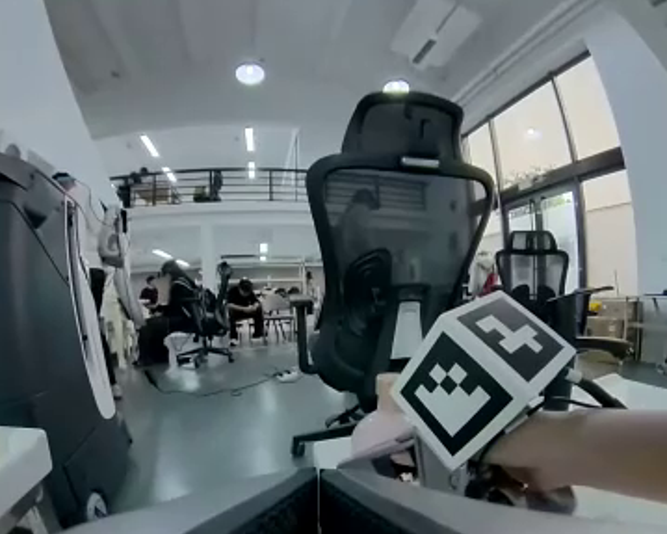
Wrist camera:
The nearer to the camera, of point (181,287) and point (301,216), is point (181,287).
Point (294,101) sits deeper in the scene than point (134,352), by 7.7 ft.
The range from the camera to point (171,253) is 17.6 ft.
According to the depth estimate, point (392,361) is 2.4 ft from the camera.
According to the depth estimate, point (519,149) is 14.7 ft from the camera.
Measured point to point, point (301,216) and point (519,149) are 14.0 ft apart.
